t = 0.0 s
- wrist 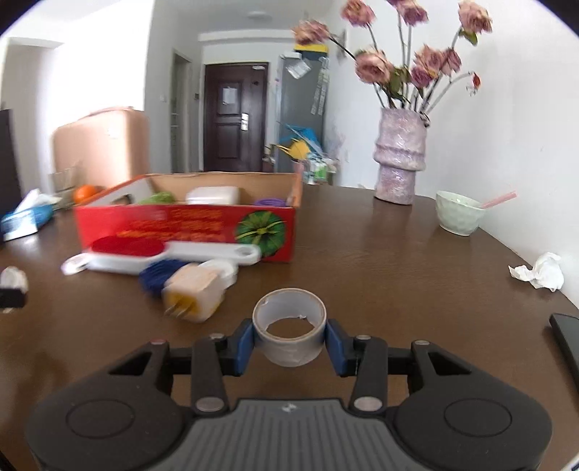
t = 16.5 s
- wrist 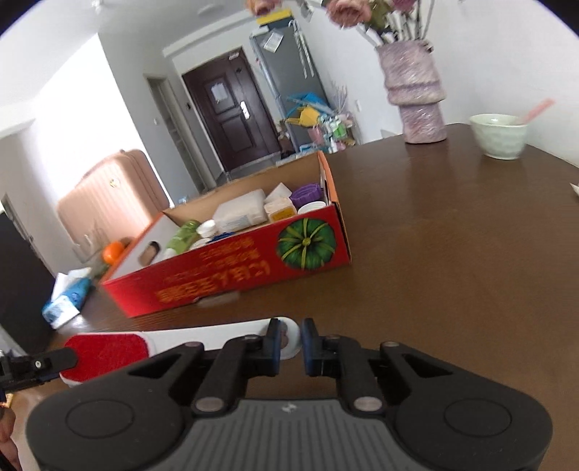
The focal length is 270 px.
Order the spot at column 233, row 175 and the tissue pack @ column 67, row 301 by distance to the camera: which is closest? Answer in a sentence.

Of the two, the spot at column 233, row 175 and the tissue pack @ column 67, row 301, the one nearest the camera is the tissue pack @ column 67, row 301.

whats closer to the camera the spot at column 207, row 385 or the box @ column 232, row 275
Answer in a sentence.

The nearer to the camera, of the spot at column 207, row 385 and the box @ column 232, row 275, is the spot at column 207, row 385.

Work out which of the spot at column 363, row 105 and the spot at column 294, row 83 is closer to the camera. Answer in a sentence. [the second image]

Between the spot at column 363, row 105 and the spot at column 294, row 83, the one more in the foreground is the spot at column 363, row 105.

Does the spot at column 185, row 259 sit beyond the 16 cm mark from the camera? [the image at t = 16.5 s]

Yes

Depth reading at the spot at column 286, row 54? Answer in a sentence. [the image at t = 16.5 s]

Relative to the camera, the spot at column 286, row 54 sits at a depth of 229 cm.

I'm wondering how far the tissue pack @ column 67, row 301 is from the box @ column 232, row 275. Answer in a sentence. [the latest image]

As the crow flies, the box @ column 232, row 275 to the tissue pack @ column 67, row 301 is 45 cm.

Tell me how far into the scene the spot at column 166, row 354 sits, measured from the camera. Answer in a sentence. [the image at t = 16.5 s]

From where the picture was taken, the spot at column 166, row 354 is about 8 cm away.

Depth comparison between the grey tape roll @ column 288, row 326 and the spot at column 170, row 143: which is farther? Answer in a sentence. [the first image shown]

Of the grey tape roll @ column 288, row 326 and the spot at column 170, row 143, the more distant from the viewpoint is the spot at column 170, row 143.

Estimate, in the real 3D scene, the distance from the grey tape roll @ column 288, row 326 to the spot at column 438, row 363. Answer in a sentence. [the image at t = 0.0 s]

The distance of the grey tape roll @ column 288, row 326 from the spot at column 438, row 363 is about 16 cm.

